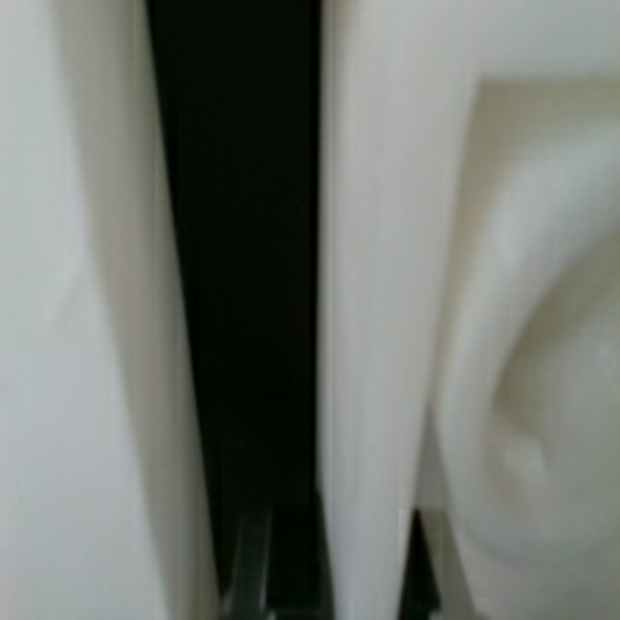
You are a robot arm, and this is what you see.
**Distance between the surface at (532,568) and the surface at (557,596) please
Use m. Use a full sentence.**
The Euclidean distance from the surface at (532,568) to the surface at (557,596) measures 0.016 meters.

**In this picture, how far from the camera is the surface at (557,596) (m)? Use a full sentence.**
The surface at (557,596) appears at a camera distance of 0.149 meters.

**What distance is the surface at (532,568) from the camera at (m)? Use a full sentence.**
The z-distance from the camera to the surface at (532,568) is 0.141 meters.

